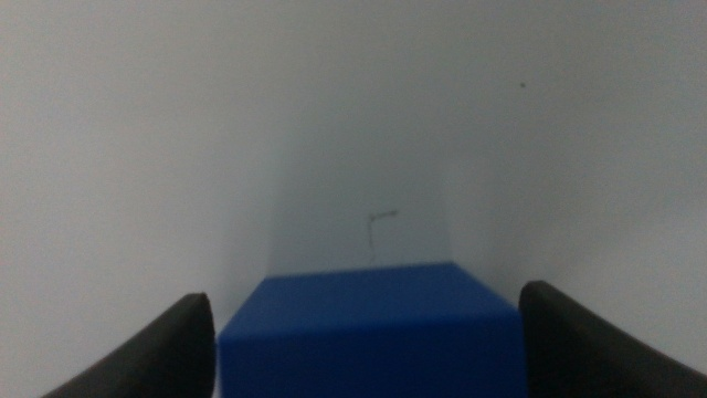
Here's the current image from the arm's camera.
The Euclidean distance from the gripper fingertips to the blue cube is 1.6 cm.
